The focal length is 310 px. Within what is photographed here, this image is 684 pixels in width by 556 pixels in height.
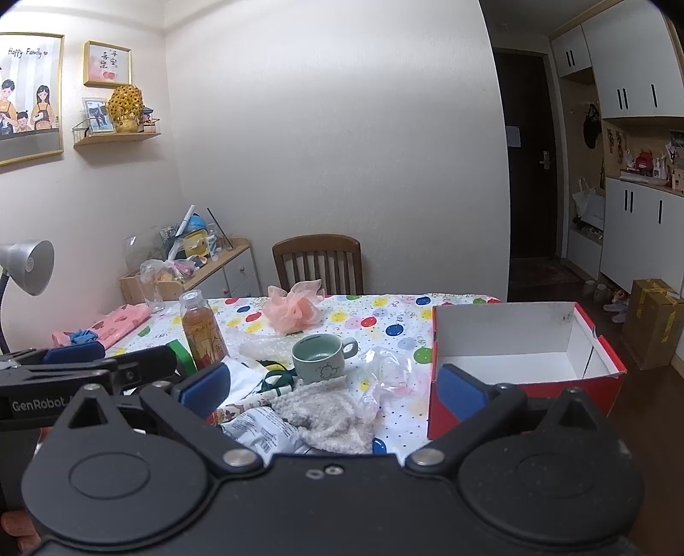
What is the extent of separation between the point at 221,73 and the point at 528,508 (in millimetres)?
1742

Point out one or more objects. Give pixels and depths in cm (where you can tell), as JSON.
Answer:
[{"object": "green cup", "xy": [320, 357]}, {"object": "fuzzy grey-white cloth", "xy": [329, 417], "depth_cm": 43.8}, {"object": "crumpled clear bag", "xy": [384, 374]}, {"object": "red box", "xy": [523, 387]}, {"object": "crinkled snack packet", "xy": [260, 432], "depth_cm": 40.6}]

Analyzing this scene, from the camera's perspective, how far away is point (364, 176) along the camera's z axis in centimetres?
135.2

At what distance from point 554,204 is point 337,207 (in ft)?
8.057

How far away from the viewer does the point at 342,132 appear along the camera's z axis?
128.6 centimetres

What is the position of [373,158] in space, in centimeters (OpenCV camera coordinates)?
(16.7, -58.4, 131.3)

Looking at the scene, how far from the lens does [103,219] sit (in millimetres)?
1000

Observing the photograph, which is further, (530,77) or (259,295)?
(530,77)

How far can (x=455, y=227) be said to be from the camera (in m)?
1.366

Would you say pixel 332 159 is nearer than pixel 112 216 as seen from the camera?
No

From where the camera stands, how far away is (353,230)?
1460mm

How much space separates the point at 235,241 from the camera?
1.553 metres

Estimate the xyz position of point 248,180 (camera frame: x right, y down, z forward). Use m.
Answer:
(-0.423, -0.540, 1.443)

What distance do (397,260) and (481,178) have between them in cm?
55.6

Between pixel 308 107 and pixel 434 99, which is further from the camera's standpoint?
pixel 308 107

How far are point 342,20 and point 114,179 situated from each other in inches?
48.16

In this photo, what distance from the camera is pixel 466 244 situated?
4.541 ft

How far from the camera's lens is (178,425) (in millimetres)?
64
